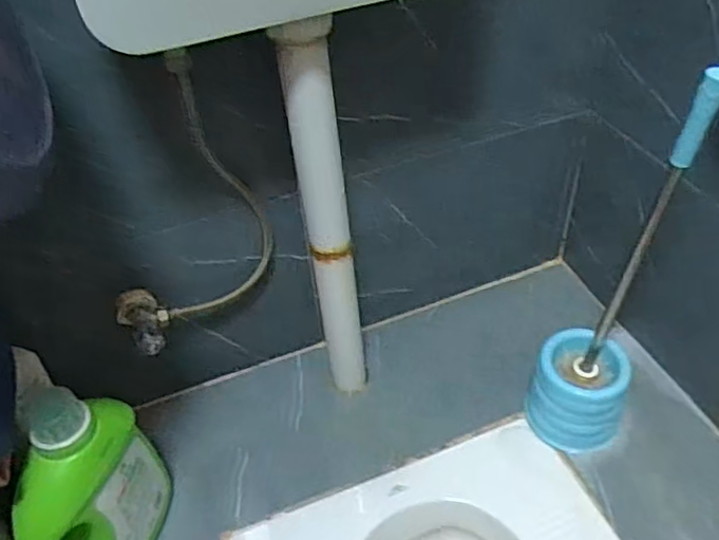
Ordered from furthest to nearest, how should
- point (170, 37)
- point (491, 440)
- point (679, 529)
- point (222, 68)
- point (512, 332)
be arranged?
1. point (512, 332)
2. point (491, 440)
3. point (679, 529)
4. point (222, 68)
5. point (170, 37)

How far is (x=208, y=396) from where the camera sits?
3.068 feet

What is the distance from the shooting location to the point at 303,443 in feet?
2.939

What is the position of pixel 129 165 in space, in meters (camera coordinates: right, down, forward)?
(-0.251, -0.114, 0.708)

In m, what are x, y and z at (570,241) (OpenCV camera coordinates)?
(0.345, -0.047, 1.052)

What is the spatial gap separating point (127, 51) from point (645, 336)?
761 mm

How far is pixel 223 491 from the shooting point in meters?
0.837

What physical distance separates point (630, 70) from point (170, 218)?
59.3 cm

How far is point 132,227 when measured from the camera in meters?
0.755

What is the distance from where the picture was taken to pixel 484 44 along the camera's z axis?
0.786 metres

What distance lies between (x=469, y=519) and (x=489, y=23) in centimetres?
60.8

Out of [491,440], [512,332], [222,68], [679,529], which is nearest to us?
[222,68]

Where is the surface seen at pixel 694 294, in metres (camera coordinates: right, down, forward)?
(0.419, 0.030, 0.805)

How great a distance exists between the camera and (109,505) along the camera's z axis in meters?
0.679

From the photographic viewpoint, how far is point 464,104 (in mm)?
822

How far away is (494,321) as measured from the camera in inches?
40.00

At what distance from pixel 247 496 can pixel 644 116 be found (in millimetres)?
703

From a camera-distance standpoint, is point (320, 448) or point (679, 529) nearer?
point (679, 529)

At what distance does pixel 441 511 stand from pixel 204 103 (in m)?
0.563

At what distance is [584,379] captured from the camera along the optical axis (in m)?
0.815

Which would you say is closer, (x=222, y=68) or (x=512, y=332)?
(x=222, y=68)

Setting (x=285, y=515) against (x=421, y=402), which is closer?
(x=285, y=515)

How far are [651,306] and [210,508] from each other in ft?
2.099
